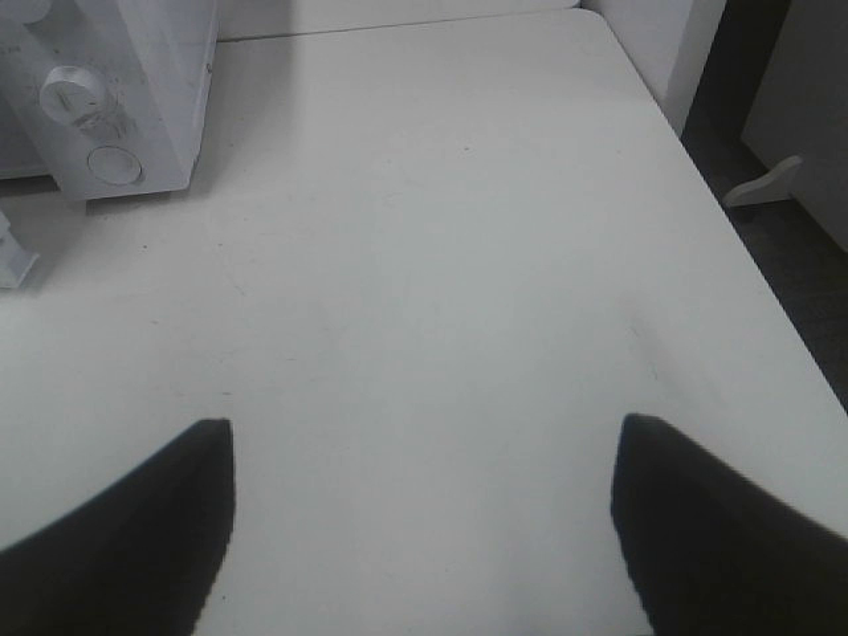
- Move the end effector until it points at the microwave @ <121, 80> — how far in each direction, sideways and vertical (cm)? Digits only. Count right and up as positive.
= -19.0, 4.6
- how much further does the gripper need to advance to be level with the microwave @ <121, 80>
Answer in cm. Digits only.
= 35.8
